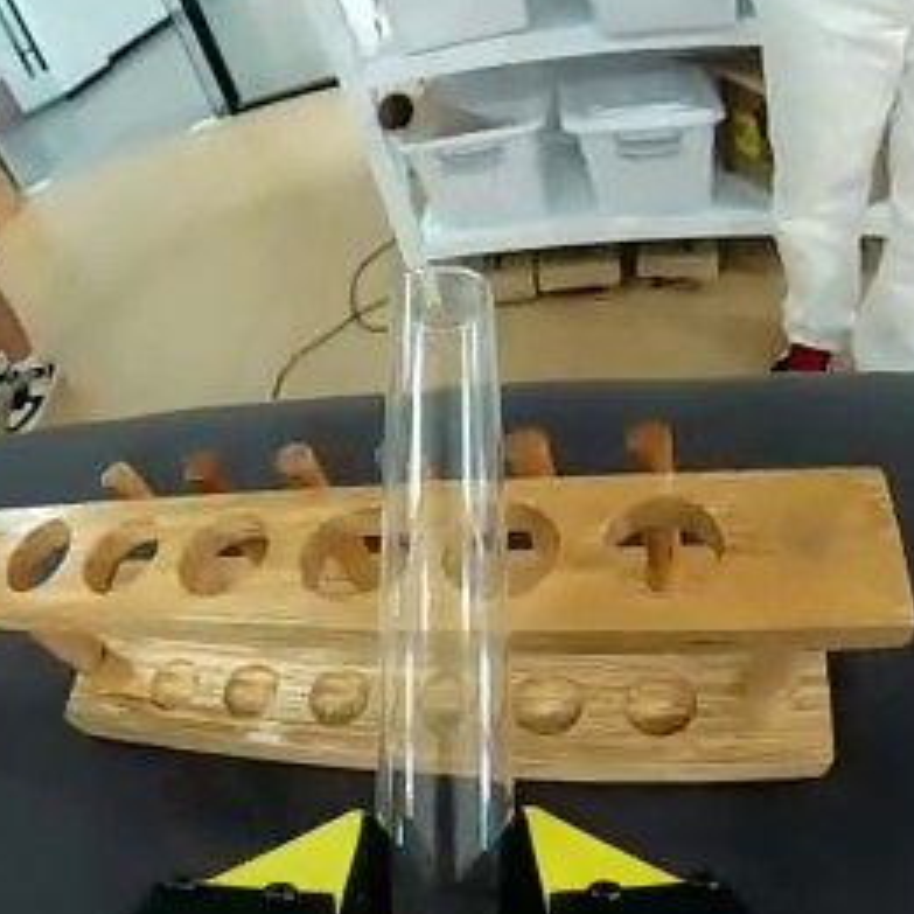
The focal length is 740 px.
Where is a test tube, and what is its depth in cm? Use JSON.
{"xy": [435, 506], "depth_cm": 11.4}
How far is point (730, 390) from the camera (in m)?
0.26
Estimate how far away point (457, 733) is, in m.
0.10
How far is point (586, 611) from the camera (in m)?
0.12
